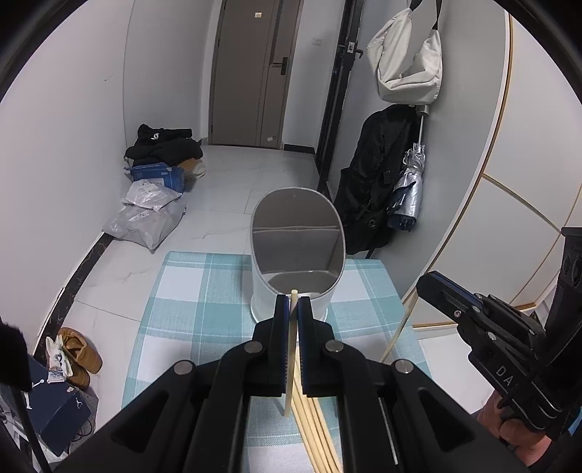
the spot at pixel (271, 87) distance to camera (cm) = 195.5
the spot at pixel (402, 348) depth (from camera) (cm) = 30.5
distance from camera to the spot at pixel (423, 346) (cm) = 74.0
